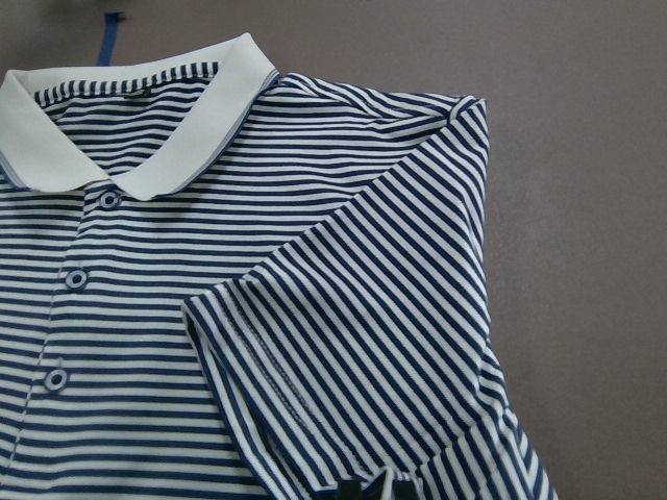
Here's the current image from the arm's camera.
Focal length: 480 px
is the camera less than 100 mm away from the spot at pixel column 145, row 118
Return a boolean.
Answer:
False
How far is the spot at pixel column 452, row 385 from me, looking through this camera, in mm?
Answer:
195 mm.
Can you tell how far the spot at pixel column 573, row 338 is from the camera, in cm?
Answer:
21.0 cm.
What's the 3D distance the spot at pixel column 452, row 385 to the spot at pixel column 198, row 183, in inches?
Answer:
6.8 in.
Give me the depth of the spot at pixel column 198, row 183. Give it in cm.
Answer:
27.1 cm.
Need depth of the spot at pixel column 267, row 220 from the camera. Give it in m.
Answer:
0.255 m.
